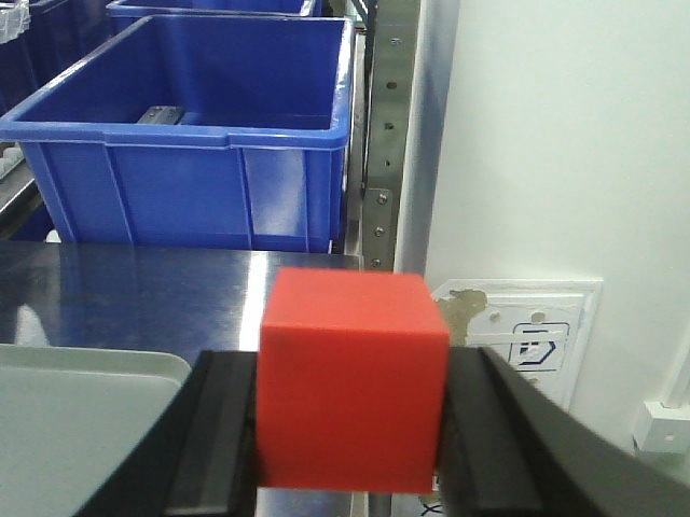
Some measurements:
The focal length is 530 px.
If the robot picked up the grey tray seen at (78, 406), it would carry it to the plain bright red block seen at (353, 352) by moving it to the right in the frame.
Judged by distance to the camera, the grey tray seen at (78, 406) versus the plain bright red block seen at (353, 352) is farther.
